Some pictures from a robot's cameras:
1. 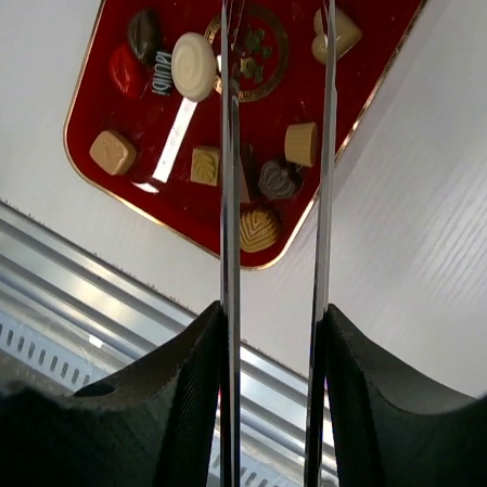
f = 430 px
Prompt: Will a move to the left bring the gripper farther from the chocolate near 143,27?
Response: No.

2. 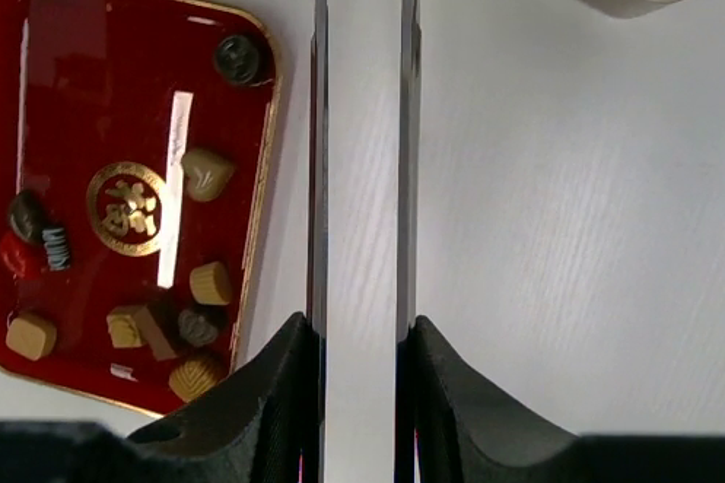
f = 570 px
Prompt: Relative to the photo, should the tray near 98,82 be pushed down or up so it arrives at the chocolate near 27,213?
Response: Down.

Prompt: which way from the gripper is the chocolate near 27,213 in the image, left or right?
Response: Left.

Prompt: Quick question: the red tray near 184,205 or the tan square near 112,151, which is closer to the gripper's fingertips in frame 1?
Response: The red tray.

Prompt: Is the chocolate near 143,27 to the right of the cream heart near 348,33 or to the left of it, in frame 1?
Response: Left.

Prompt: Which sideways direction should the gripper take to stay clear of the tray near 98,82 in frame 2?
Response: Right.

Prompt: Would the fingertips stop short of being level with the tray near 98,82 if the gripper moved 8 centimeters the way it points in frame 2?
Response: Yes.

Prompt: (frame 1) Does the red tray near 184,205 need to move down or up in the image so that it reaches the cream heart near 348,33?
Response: Up.

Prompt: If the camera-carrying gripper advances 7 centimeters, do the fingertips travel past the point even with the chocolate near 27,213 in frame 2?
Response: No.

